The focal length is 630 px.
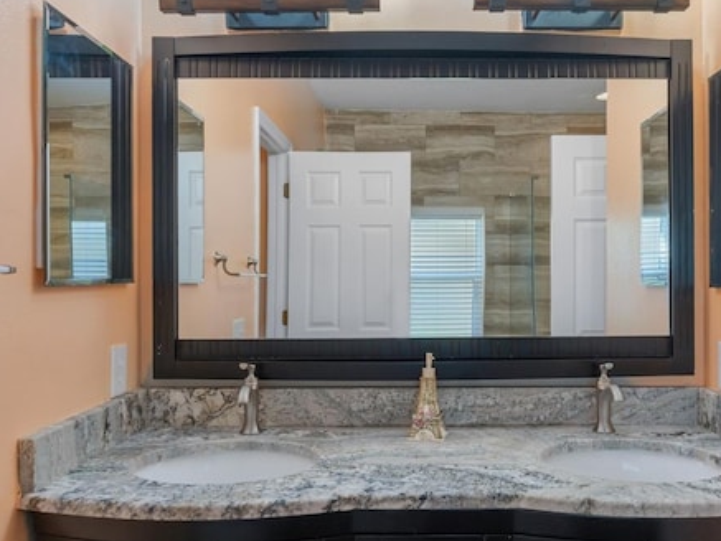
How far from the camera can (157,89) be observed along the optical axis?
179cm

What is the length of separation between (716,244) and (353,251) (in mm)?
983

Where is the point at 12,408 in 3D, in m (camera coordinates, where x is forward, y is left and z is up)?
(1.27, 0.66, -0.27)

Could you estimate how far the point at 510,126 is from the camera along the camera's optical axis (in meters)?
1.70

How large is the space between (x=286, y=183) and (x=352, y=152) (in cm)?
20

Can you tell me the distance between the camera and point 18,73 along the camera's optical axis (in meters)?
1.30

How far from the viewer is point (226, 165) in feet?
5.87

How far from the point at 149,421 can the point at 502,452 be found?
0.96 metres

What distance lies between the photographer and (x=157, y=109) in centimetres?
180

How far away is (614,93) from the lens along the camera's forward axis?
1.71 metres

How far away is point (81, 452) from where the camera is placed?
146 centimetres

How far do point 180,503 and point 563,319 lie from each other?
1.06 metres

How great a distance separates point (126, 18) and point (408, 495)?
56.1 inches

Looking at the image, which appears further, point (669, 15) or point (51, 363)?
point (669, 15)

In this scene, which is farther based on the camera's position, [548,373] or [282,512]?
[548,373]

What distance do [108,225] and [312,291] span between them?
54cm

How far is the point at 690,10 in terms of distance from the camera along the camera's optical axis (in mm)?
1702

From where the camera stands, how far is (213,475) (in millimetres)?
1603

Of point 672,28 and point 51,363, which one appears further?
point 672,28

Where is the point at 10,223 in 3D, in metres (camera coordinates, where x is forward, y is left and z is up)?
(1.27, 0.67, 0.09)

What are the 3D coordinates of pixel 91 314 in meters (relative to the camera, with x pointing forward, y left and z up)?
(1.56, 0.64, -0.11)
